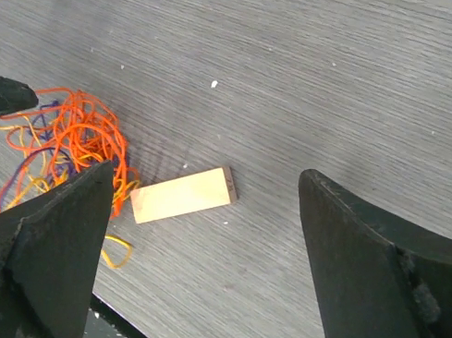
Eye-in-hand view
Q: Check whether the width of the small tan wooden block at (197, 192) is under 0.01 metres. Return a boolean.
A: False
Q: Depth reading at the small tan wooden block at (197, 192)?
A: 0.269 metres
